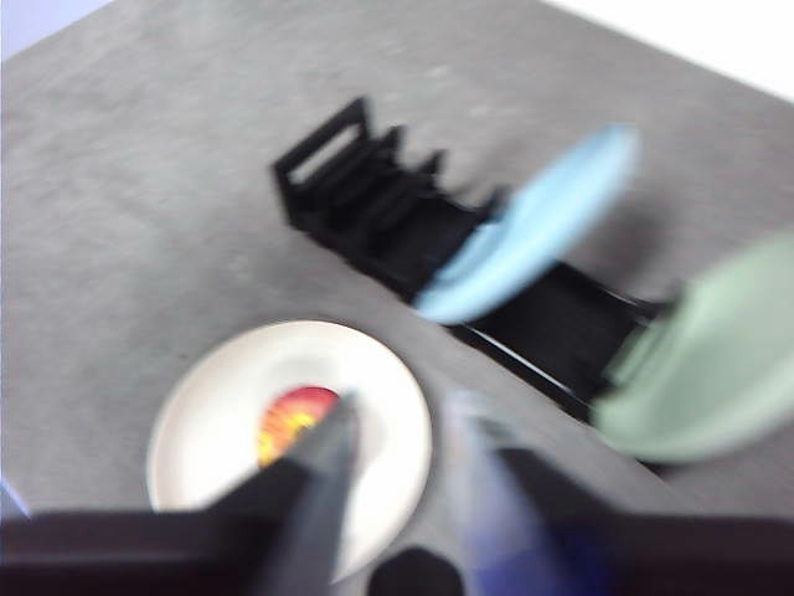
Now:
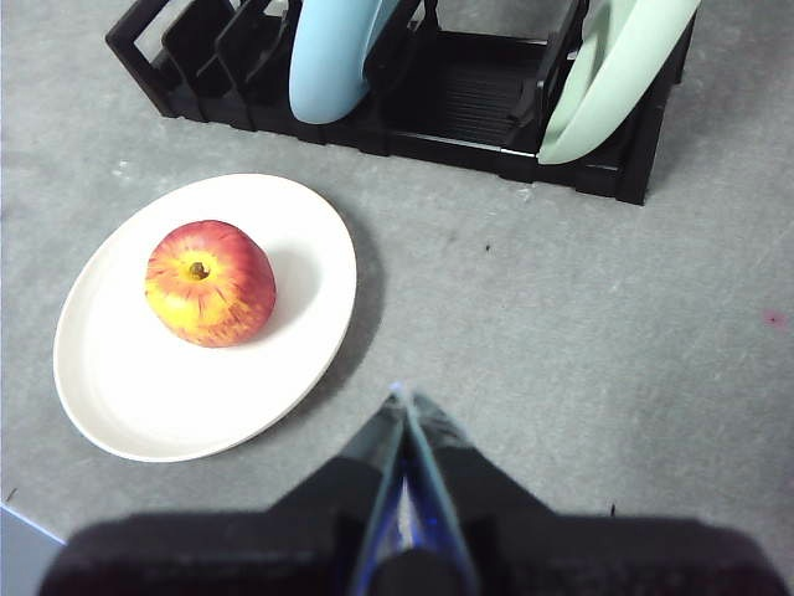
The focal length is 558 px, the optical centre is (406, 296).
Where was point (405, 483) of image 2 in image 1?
on the gripper
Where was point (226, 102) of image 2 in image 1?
[349, 246]
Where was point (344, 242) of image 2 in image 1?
[420, 429]
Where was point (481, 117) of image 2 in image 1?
[557, 344]
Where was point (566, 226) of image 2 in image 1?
[602, 477]
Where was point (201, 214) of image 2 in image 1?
[303, 346]
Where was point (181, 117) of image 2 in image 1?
[303, 232]
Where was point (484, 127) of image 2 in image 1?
[557, 355]
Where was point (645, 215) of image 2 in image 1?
[667, 493]
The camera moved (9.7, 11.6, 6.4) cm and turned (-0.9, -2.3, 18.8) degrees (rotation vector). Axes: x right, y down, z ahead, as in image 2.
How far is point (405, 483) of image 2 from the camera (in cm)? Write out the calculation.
In image 1: it moves with the camera, so can't triangulate
Depth ≈ 12.4 cm
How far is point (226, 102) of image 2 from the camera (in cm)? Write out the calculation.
In image 1: (349, 246)
Lens distortion: small
Corrected for the turn = (349, 246) rotated by (0.9, 2.3, -18.8) degrees = (357, 255)
Parallax in y = 255 - 102 = 153 px
Pixels from centre = 255 - 296 = -41 px
Depth = (focal length * move down - pixels from centre * move ahead) / parallax = (558 * 11.6 - (-41) * 6.4) / 153 = (6472.8 - (-262.4)) / 153 = 6735.2 / 153 = 44.0 cm
